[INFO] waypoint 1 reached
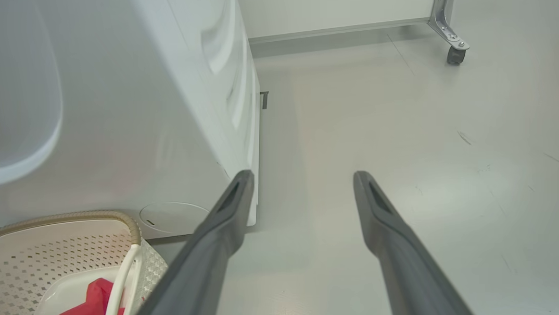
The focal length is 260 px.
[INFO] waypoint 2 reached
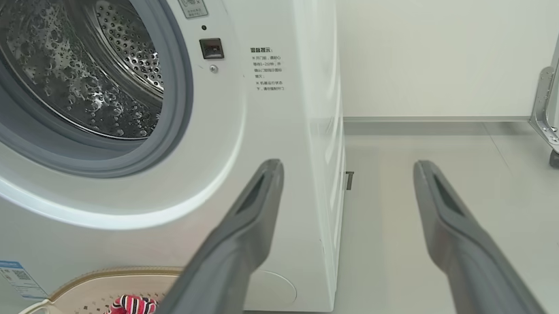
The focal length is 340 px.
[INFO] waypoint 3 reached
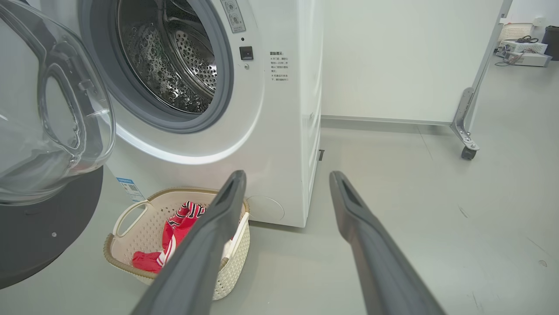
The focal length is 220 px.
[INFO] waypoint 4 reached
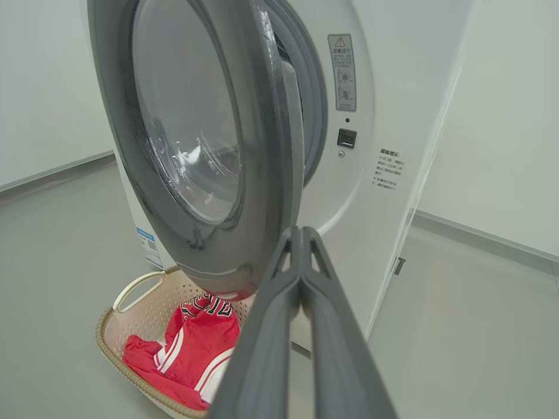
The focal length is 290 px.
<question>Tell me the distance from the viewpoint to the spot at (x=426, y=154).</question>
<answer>281 mm.</answer>
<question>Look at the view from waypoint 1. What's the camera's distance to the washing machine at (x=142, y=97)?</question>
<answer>223 mm.</answer>
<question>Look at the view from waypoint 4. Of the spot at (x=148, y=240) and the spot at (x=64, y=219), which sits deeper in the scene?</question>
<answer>The spot at (x=64, y=219).</answer>
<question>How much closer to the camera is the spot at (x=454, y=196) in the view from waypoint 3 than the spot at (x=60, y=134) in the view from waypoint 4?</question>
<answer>343 mm.</answer>
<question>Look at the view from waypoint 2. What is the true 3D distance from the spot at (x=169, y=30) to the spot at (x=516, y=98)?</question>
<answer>880 mm.</answer>
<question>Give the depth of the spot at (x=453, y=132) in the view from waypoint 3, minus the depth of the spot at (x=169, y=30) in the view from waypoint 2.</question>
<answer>565 mm.</answer>
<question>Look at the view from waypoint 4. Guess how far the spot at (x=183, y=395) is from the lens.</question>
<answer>367 mm.</answer>
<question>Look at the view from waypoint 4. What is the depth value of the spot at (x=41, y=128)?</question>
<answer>919 mm.</answer>
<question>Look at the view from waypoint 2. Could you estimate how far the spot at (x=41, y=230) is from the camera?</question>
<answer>500 mm.</answer>
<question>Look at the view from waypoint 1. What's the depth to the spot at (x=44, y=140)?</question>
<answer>263 mm.</answer>
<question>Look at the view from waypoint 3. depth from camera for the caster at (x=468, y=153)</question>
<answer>744 mm.</answer>
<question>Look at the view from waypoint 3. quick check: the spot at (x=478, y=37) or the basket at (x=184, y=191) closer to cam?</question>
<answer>The basket at (x=184, y=191).</answer>
